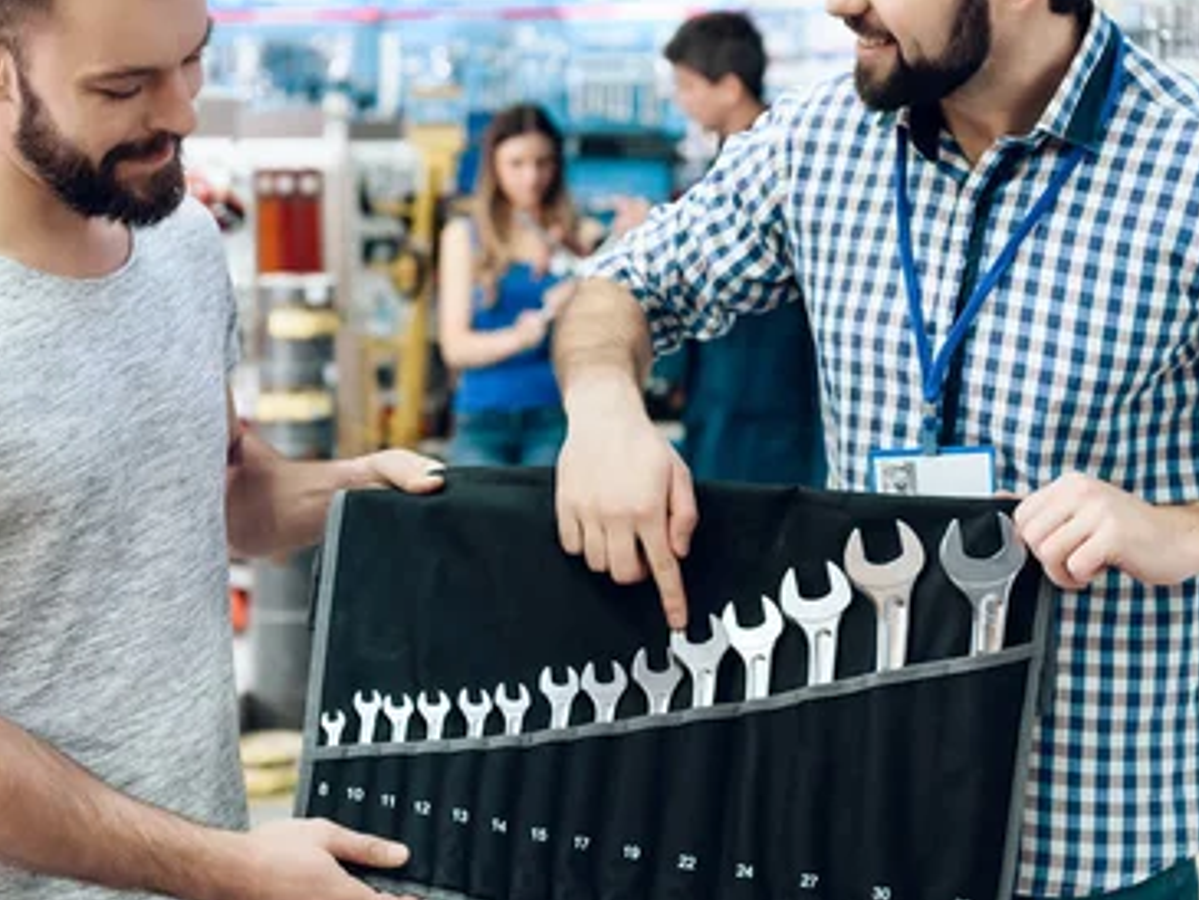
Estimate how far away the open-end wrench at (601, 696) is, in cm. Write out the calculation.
Opposite edges: (611, 662), (611, 721)
True size parallel to the image plane ≈ 4.9 cm
Apparent size = 721 - 662 = 59 px
Focal length ≈ 1870 px
Distance from the camera = focal length · true size / apparent size = 1870 · 4.9 / 59 = 155.3 cm
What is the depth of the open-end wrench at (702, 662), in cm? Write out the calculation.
Opposite edges: (679, 631), (707, 707)
True size parallel to the image plane ≈ 6.6 cm
Apparent size = √((707 - 679)² + (707 - 631)²) = 81 px
Distance from the camera = focal length · true size / apparent size = 1870 · 6.6 / 81 = 152.4 cm
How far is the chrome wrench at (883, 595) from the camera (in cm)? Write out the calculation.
Opposite edges: (856, 530), (884, 672)
True size parallel to the image plane ≈ 11.4 cm
Apparent size = √((884 - 856)² + (672 - 530)²) = 145 px
Distance from the camera = focal length · true size / apparent size = 1870 · 11.4 / 145 = 147.0 cm
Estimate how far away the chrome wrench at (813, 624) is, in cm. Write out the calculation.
Opposite edges: (792, 569), (813, 686)
True size parallel to the image plane ≈ 9.5 cm
Apparent size = √((813 - 792)² + (686 - 569)²) = 119 px
Distance from the camera = focal length · true size / apparent size = 1870 · 9.5 / 119 = 149.3 cm
